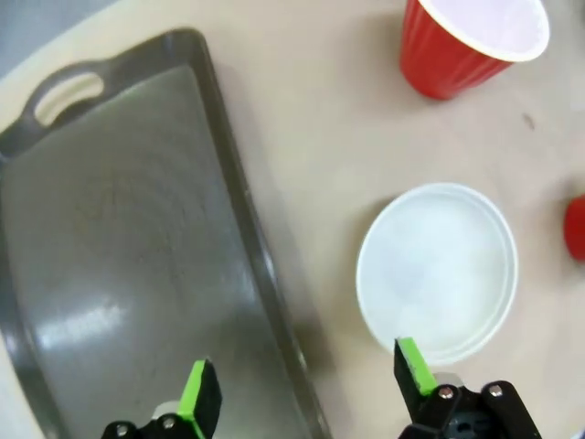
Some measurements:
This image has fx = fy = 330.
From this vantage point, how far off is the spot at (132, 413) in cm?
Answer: 24.0 cm
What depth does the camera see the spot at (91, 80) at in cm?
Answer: 22.8 cm
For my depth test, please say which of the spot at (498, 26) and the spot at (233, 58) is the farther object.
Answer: the spot at (233, 58)
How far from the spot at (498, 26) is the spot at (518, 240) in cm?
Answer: 19.6 cm
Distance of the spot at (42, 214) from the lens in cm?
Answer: 23.0 cm
